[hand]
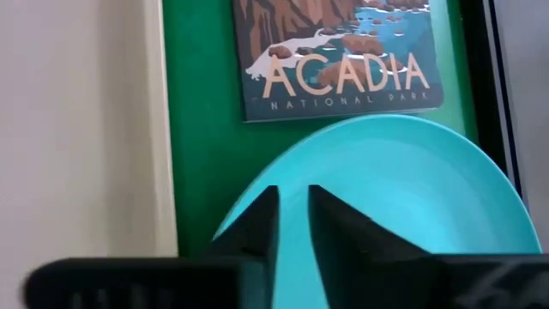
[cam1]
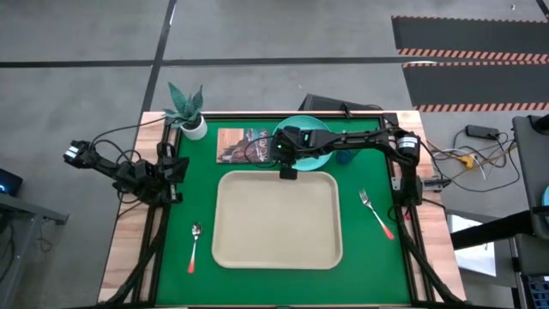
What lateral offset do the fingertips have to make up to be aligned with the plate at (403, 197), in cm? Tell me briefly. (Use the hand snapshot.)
Should be 8.2 centimeters to the right.
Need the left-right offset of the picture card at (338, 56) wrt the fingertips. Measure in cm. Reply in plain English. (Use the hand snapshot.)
3.3 centimeters to the right to line up with the picture card at (338, 56).
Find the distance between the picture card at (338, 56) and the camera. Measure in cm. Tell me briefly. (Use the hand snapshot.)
18.8 centimeters, roughly.
